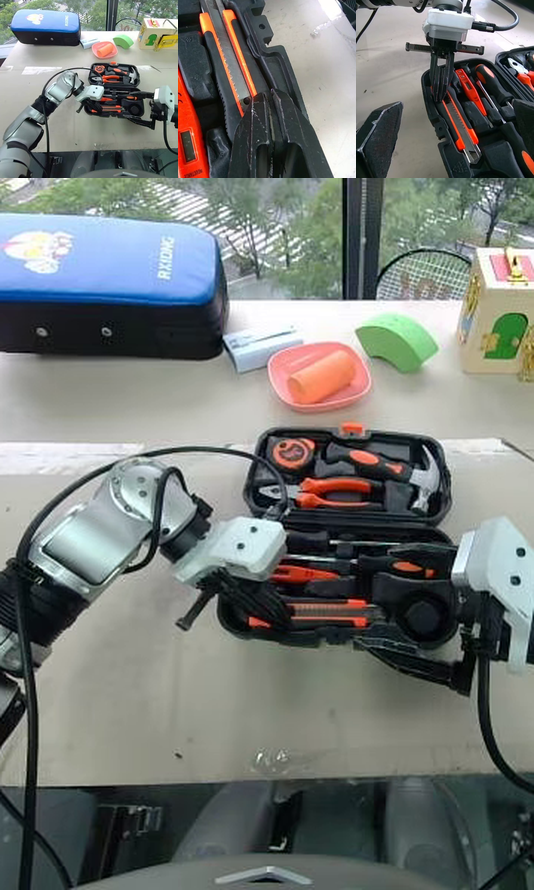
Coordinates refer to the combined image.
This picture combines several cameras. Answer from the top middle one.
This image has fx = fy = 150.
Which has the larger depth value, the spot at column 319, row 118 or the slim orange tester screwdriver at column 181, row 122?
The spot at column 319, row 118.
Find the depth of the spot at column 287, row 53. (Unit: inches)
5.2 inches.
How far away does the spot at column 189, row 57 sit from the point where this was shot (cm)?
9.2 centimetres.
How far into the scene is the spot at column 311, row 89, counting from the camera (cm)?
12.7 centimetres.
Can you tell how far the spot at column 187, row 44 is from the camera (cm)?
9.4 centimetres.
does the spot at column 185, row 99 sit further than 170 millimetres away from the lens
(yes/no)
No.
